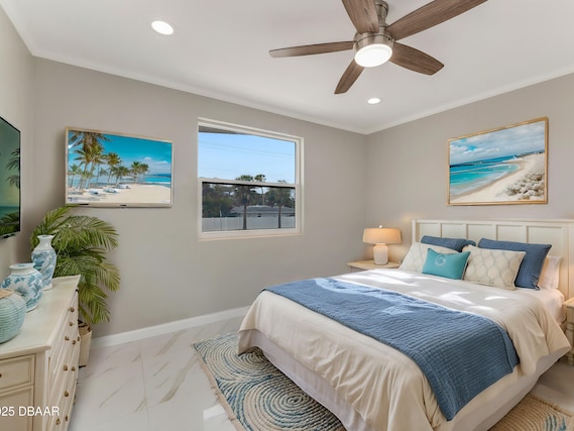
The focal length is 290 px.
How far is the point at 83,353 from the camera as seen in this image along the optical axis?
2.39 meters

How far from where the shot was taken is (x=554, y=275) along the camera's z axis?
2.47 meters

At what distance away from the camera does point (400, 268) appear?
3.29 m

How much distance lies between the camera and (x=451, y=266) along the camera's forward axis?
108 inches

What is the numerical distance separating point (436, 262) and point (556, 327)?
1.04 m

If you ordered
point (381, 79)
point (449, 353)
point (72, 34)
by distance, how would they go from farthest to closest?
point (381, 79) > point (72, 34) > point (449, 353)

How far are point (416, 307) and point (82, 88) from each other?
3.34m

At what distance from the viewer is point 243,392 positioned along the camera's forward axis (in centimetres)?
204

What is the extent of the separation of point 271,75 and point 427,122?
2220 millimetres

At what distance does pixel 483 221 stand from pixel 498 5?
6.96 ft

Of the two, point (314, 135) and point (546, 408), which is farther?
point (314, 135)

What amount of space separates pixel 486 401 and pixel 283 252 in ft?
8.76

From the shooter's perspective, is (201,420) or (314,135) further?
(314,135)

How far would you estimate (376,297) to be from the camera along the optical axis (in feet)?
7.12

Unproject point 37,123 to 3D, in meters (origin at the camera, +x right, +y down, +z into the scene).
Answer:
(-2.10, -0.78, 2.52)

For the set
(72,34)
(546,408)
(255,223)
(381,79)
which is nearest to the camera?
(546,408)

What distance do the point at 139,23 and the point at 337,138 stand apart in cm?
288

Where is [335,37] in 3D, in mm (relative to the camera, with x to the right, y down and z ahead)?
(380, -1372, 2191)

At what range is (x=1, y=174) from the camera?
1.75 m

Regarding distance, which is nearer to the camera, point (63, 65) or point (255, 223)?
point (63, 65)

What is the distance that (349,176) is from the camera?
14.6ft

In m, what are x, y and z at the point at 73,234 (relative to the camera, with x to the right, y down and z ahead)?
(-1.63, 0.15, 2.28)

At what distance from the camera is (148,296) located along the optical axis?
296 cm
